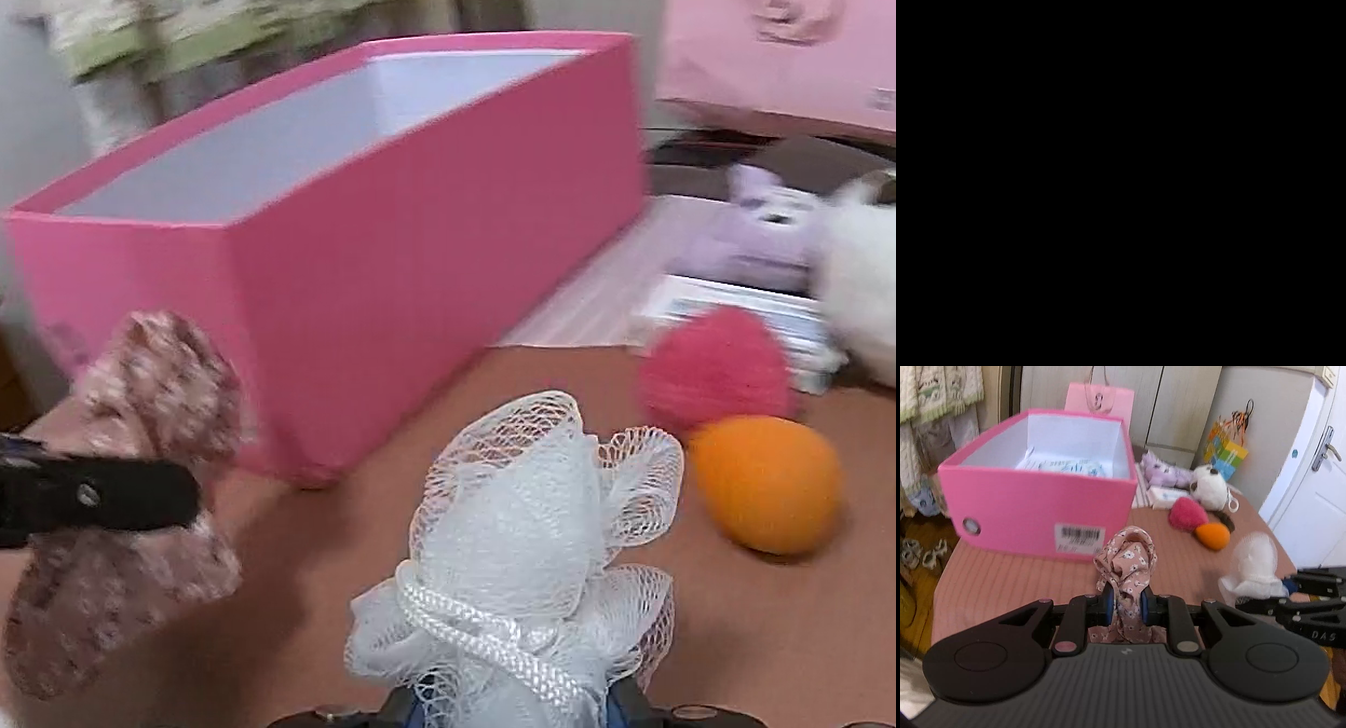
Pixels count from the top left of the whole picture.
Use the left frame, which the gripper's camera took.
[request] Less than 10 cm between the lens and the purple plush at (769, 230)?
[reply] No.
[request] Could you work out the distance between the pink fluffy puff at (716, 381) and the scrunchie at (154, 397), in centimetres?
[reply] Looks like 17.5 cm.
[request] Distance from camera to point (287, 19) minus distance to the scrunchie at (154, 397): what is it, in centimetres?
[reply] Around 92.5 cm deeper.
